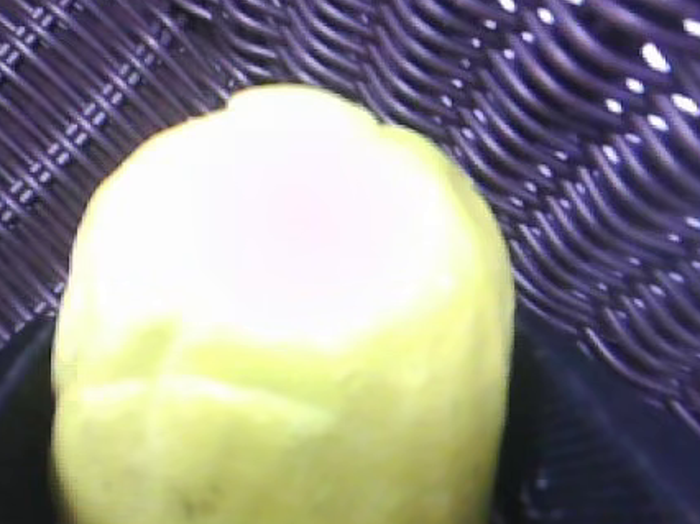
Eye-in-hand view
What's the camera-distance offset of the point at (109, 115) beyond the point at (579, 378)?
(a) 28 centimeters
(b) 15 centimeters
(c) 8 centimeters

(c)

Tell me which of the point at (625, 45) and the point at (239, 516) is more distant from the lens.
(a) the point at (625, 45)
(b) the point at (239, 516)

(a)

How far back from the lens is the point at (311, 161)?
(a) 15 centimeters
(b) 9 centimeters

(b)

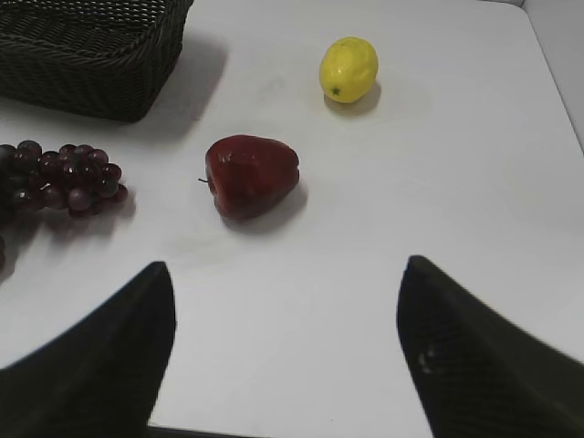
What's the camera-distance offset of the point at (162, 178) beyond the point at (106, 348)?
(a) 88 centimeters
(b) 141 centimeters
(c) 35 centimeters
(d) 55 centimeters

(c)

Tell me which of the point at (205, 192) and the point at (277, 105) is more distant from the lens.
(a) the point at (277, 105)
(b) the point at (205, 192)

(a)

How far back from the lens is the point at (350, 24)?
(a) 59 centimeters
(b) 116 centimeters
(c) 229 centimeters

(a)

